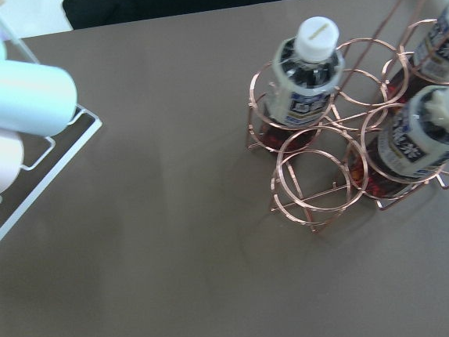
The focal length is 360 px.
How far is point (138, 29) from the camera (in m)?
0.552
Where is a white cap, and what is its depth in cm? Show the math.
Position in the image: (317, 36)
Edges: (309, 61), (323, 17)
Size in the image = sqrt((323 - 309)**2 + (61 - 17)**2) = 46 px
Physical size ~ 3.9 cm
Distance from the camera = focal length * physical size / size in the image = 360 * 3.9 / 46 = 30.5 cm
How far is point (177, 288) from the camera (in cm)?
42.3
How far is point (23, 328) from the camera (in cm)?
40.6
